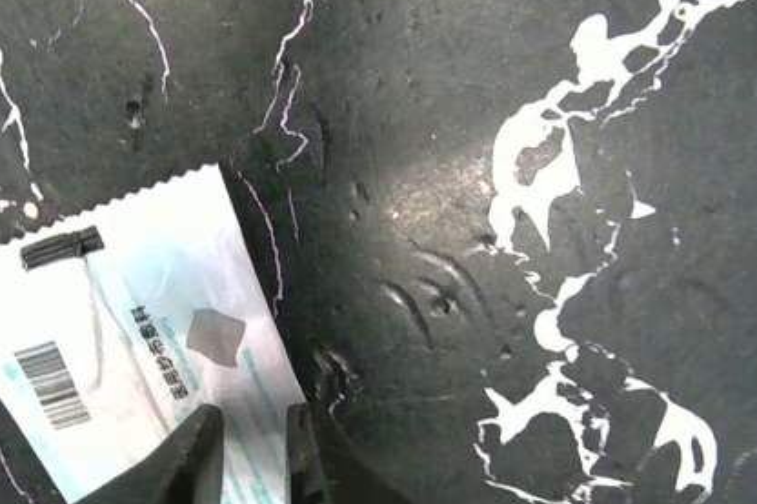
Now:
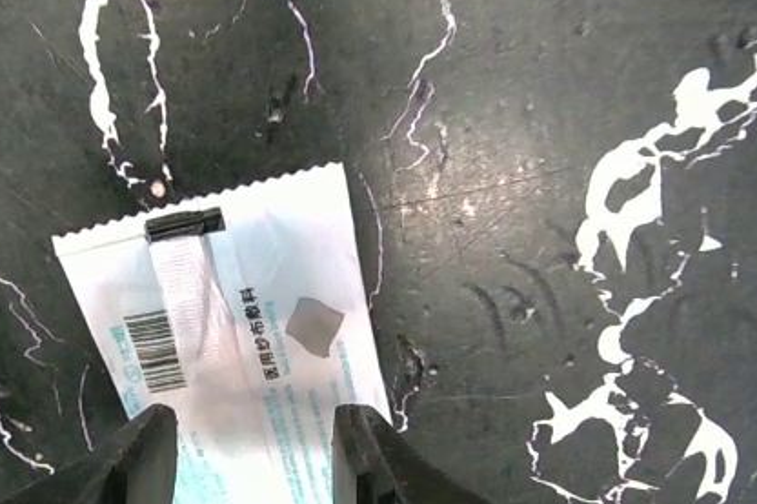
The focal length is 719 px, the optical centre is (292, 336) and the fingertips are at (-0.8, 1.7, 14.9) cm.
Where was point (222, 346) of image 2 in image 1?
[122, 371]
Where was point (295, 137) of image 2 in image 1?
[162, 140]
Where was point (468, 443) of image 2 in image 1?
[409, 449]
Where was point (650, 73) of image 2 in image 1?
[539, 27]
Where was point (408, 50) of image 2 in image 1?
[265, 32]
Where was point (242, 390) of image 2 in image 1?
[152, 414]
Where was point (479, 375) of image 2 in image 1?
[408, 376]
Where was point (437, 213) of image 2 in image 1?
[329, 206]
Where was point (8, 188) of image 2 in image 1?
out of view
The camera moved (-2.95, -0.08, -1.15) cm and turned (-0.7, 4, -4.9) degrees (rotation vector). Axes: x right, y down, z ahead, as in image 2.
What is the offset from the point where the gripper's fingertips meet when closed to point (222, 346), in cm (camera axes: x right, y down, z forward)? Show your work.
Same point in image 1: (122, 371)
Lens distortion: small
Without the rotation = (122, 371) rotated by (0.7, -4, 4.9) degrees = (66, 346)
Parallax in x = 66 - 222 = -156 px
Pixels from centre = 66 - 292 = -226 px
Depth = (focal length * move right - pixels from centre * move ahead) / parallax = (719 * (-2.95) - (-226) * (-1.15)) / (-156) = (-2121.05 - 259.9) / (-156) = -2380.95 / (-156) = 15.3 cm
Right of the camera = (x - centre x) * depth / focal length = (222 - 292) * 15.3 / 719 = -1.5 cm
Down from the camera = (y - centre y) * depth / focal length = (346 - 336) * 15.3 / 719 = 0.2 cm
Offset = (right, down, depth) - fingertips = (-1.5, 0.2, 15.3) - (-0.8, 1.7, 14.9) = (-0.7, -1.5, 0.4) cm
Would closing now pinch that exact spot? maybe
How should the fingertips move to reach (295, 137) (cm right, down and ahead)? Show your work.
Same point in image 1: (162, 140)
Lens distortion: small
Without the rotation = (162, 140) rotated by (0.7, -4, 4.9) degrees = (127, 115)
Parallax in x = 127 - 295 = -168 px
Pixels from centre = 127 - 292 = -165 px
Depth = (focal length * move right - pixels from centre * move ahead) / parallax = (719 * (-2.95) - (-165) * (-1.15)) / (-168) = (-2121.05 - 189.75) / (-168) = -2310.8 / (-168) = 13.8 cm
Right of the camera = (x - centre x) * depth / focal length = (295 - 292) * 13.8 / 719 = 0.1 cm
Down from the camera = (y - centre y) * depth / focal length = (137 - 336) * 13.8 / 719 = -3.8 cm
Offset = (right, down, depth) - fingertips = (0.1, -3.8, 13.8) - (-0.8, 1.7, 14.9) = (0.9, -5.5, -1.1) cm
Would closing now pinch that exact spot? no
